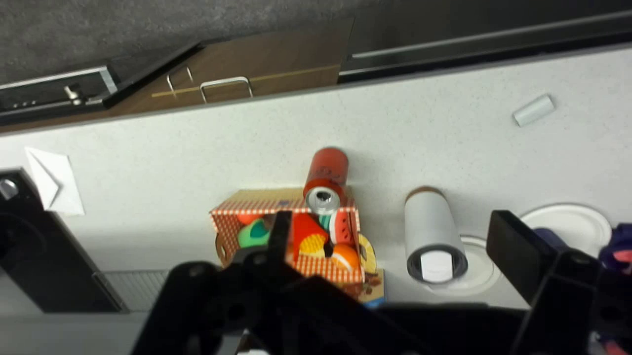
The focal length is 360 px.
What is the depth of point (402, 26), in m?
0.92
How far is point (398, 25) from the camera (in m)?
0.94
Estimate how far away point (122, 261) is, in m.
0.92
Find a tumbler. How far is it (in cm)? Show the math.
Location: (432, 227)
Edges: (404, 242), (456, 230)
Span in pixels = sqrt((456 - 404)**2 + (242 - 230)**2) = 53 px
Physical span ~ 8.1 cm
Depth = focal length * physical span / span in pixels = 360 * 8.1 / 53 = 55.0 cm
